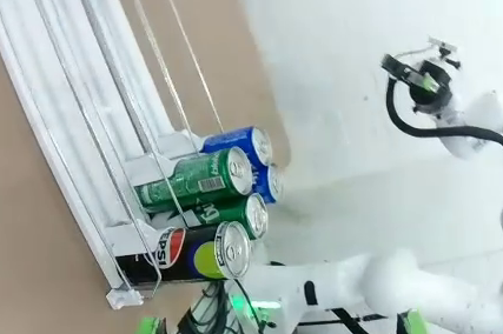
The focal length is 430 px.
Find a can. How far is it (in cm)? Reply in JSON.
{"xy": [251, 139], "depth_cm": 48.7}
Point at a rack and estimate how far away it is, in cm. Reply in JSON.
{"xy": [107, 138], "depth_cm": 47.1}
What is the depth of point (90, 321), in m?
0.411
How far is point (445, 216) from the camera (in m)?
1.703
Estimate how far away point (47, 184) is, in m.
0.398
